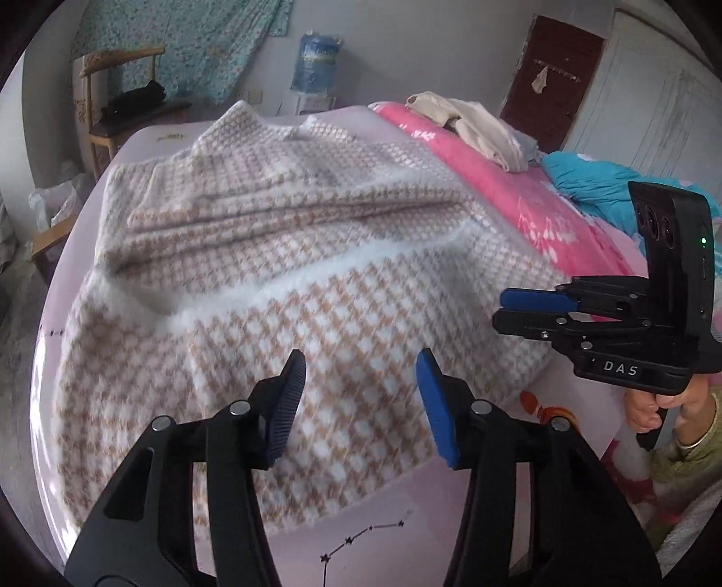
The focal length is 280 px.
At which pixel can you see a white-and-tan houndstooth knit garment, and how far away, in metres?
[289,289], 0.185 metres

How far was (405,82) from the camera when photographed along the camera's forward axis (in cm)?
168.7

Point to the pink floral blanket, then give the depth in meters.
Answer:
(497, 181), 0.437 meters

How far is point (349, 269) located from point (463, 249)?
0.15 meters

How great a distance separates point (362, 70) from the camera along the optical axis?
1.48 metres

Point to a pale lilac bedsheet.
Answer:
(136,149)

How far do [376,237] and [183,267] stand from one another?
0.17m

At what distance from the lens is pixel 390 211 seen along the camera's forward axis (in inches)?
11.61

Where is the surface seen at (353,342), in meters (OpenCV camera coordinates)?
(-0.005, 0.032, 0.163)

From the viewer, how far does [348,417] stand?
0.14m

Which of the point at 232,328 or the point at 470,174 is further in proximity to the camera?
the point at 470,174

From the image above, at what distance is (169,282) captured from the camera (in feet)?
0.57

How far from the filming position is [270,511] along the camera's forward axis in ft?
0.32

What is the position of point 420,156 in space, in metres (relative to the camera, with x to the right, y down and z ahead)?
(0.088, -0.200, 0.380)

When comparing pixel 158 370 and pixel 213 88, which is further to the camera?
pixel 213 88

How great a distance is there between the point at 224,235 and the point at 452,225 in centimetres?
24.5

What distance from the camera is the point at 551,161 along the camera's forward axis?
0.75m

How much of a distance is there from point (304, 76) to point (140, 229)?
1.61 meters

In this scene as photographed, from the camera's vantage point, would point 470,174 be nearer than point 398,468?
No

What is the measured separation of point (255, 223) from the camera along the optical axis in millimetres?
218
